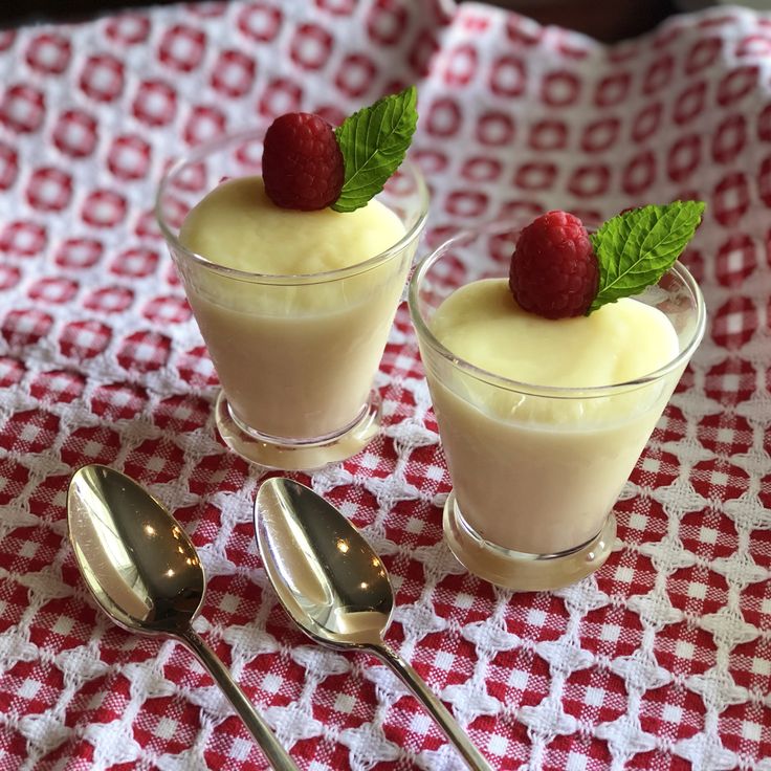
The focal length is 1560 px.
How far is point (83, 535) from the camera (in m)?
0.412
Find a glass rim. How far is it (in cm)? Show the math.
Pixel: (533, 387)
Edge pixels: (408, 303), (688, 357)
Span in the image = √((688 − 408)² + (357 − 303)²) = 285 px
Physical span ≈ 7.0 cm
Distance = focal length × physical span / span in the image = 1560 × 7.0 / 285 = 38.3 cm
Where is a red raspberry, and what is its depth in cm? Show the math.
Pixel: (554, 267)
Edge pixels: (553, 212), (555, 317)
Span in the image = √((555 − 553)² + (317 − 212)²) = 105 px
Physical span ≈ 2.6 cm
Distance = focal length × physical span / span in the image = 1560 × 2.6 / 105 = 38.6 cm
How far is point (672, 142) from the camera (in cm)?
55.1
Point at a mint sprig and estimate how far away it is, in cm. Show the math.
Pixel: (374, 146)
Edge pixels: (340, 211), (410, 86)
Span in the image = √((410 − 340)² + (211 − 86)²) = 143 px
Physical span ≈ 3.8 cm
Distance = focal length × physical span / span in the image = 1560 × 3.8 / 143 = 41.5 cm
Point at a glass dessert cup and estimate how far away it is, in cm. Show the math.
Pixel: (537, 433)
Edge pixels: (509, 222), (547, 587)
Span in the image = √((547 − 509)² + (587 − 222)²) = 367 px
Physical span ≈ 9.3 cm
Distance = focal length × physical span / span in the image = 1560 × 9.3 / 367 = 39.5 cm
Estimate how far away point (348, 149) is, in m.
0.418
